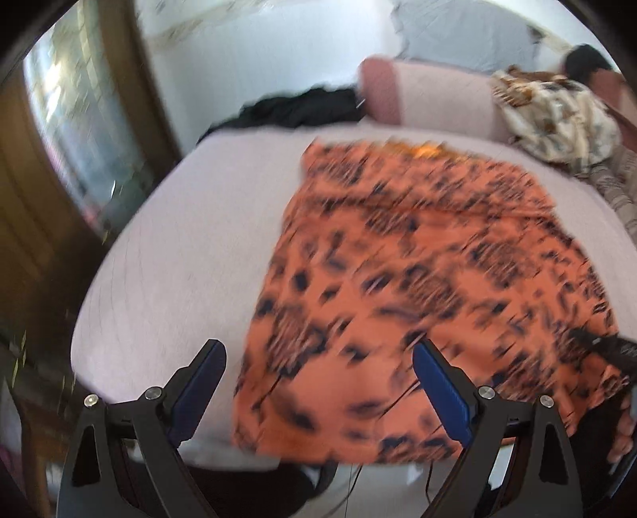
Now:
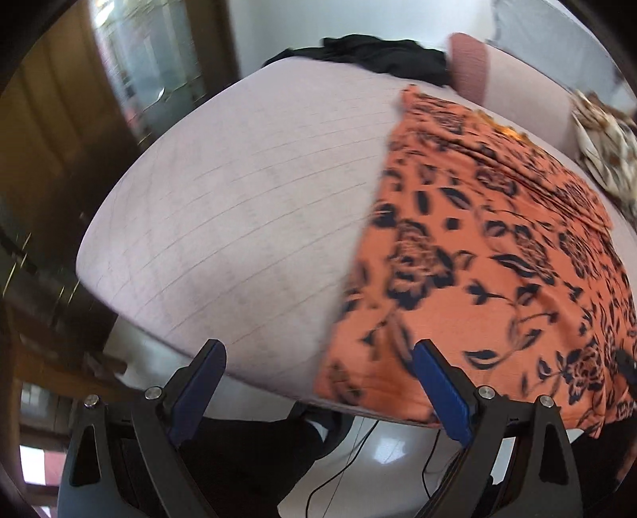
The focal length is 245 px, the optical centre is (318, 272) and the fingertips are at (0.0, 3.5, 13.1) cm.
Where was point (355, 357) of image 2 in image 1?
[249, 420]
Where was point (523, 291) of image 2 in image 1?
[413, 337]
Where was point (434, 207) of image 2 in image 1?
[312, 282]
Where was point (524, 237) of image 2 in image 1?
[416, 278]
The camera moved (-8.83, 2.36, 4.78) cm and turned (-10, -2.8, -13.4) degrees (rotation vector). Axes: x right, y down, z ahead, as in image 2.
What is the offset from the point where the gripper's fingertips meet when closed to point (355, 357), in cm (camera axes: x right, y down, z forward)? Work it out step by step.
Match in image 1: (249, 420)
Lens distortion: too large to triangulate
Estimated depth ≈ 13.3 cm
Right of the camera ≈ 2.1 cm
Down from the camera ≈ 4.8 cm
From the fingertips = (right, down, depth) − fingertips = (2.1, 4.8, 13.3) − (0.0, 3.5, 13.1) = (2.1, 1.3, 0.2) cm
Would the fingertips close on that exact spot? maybe
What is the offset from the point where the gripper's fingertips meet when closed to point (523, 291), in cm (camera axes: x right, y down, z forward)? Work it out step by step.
Match in image 1: (413, 337)
Lens distortion: too large to triangulate
Estimated depth ≈ 14.3 cm
Right of the camera ≈ 16.4 cm
Down from the camera ≈ 1.5 cm
From the fingertips = (right, down, depth) − fingertips = (16.4, 1.5, 14.3) − (0.0, 3.5, 13.1) = (16.4, -2.0, 1.2) cm
Would the fingertips close on that exact spot? no
